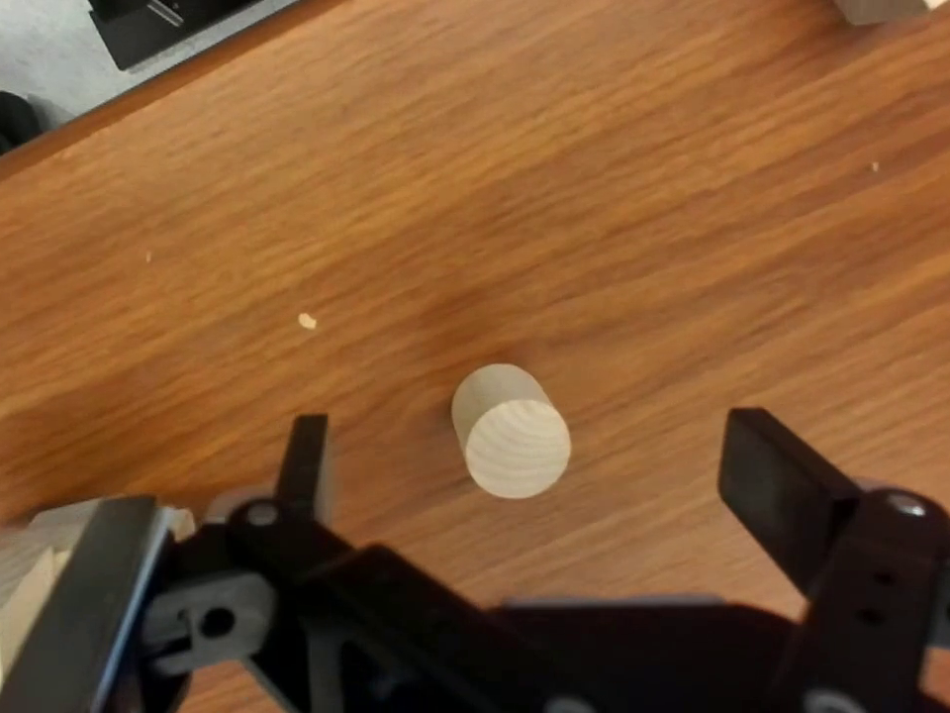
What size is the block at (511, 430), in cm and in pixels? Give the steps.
Real size ≈ 3.8 cm
Edge pixels: (490, 366), (533, 494)
Size in the image = √((533 − 490)² + (494 − 366)²) = 135 px
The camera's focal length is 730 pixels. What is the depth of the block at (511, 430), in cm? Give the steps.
Depth = focal length × real size ÷ size in the image = 730 × 3.8 ÷ 135 = 20.5 cm
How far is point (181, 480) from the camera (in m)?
0.223
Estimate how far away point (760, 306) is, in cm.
21.4
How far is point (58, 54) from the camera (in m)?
0.865
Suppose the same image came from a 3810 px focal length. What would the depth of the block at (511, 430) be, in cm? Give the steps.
Depth = focal length × real size ÷ size in the image = 3810 × 3.8 ÷ 135 = 107.2 cm
